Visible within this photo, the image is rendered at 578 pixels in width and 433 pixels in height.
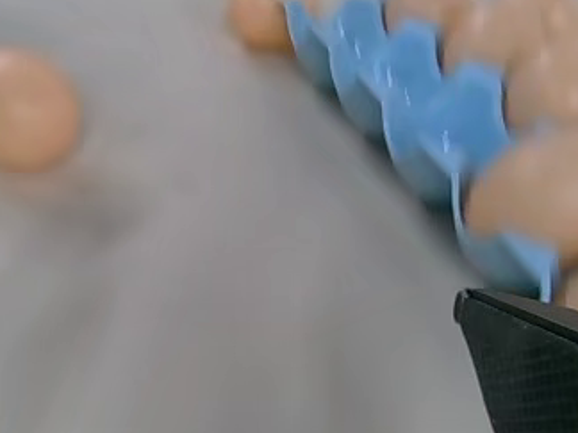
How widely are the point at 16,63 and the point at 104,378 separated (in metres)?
0.119

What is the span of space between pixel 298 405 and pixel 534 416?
4.32 inches

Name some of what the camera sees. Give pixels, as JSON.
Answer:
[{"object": "carton", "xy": [393, 79]}]

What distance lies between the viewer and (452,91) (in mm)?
283

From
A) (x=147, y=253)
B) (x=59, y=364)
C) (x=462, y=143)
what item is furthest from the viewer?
(x=462, y=143)

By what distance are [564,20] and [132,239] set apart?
21.5 cm

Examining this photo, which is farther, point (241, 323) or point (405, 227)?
point (405, 227)

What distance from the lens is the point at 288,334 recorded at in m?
0.211

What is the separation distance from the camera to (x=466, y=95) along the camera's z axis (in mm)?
281

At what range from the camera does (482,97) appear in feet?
0.918

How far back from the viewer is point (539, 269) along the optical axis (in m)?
0.214

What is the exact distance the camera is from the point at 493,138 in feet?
0.902

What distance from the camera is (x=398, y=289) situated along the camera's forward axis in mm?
238

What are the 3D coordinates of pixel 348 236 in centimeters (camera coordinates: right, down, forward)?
(2.0, 0.7, 25.6)

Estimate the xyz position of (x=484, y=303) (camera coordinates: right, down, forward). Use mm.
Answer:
(26, 12, 101)

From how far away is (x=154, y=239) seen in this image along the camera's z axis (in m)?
0.235

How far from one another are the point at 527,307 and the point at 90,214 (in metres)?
0.176

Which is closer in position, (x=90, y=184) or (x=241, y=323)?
(x=241, y=323)
